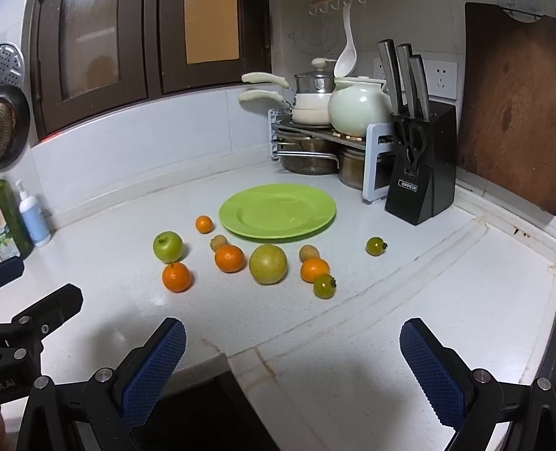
Q: how far past the green apple at (168, 245) is the empty green plate at (277, 212), depth-wise
Report lengths in millimeters. Just the number.
A: 135
Q: What's the distance from my viewpoint to the black knife block at (421, 171)? Report lengths in millimeters. Just the number.
A: 405
Q: How far apart, point to point, are the yellow-green pear at (268, 263) and the pot rack at (377, 162)? Report lengths in millimeters. Just the number.
A: 323
Q: Along the viewing direction, how far away is the point at (92, 114)? Report lengths in millimeters. Just the number.
A: 553
Q: Find the distance between the point at (428, 270) and the camera. Report lengths in millimeters. Just the number.
A: 334
Q: Taking the point at (465, 239) as the closer one, how much farther is the pot rack at (377, 162)? Report lengths in millimeters. Just the number.
A: 96
Q: Which sits closer to the camera, the yellow-green pear at (268, 263) or the point at (247, 181), in this frame?
A: yellow-green pear at (268, 263)
Q: Pick the farther one: the point at (137, 336) or the point at (82, 223).
A: point at (82, 223)
